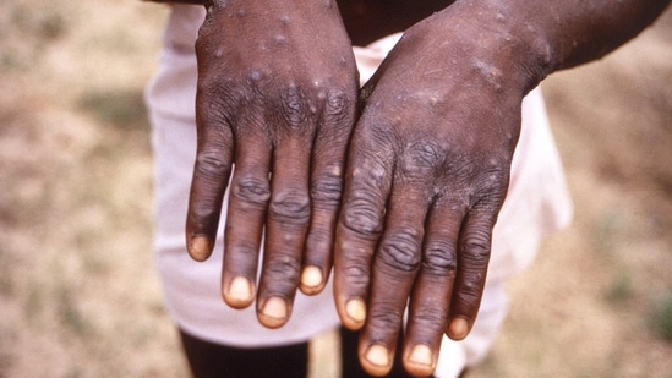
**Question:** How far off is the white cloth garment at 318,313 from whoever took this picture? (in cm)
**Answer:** Estimated at 71.1 centimeters.

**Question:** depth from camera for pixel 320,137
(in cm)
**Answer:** Somewhere near 51.1 centimeters.

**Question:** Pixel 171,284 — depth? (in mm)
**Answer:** Approximately 707 millimeters.

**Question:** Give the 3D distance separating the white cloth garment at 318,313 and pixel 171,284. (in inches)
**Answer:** Looks like 3.8 inches.

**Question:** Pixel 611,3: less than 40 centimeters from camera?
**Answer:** no

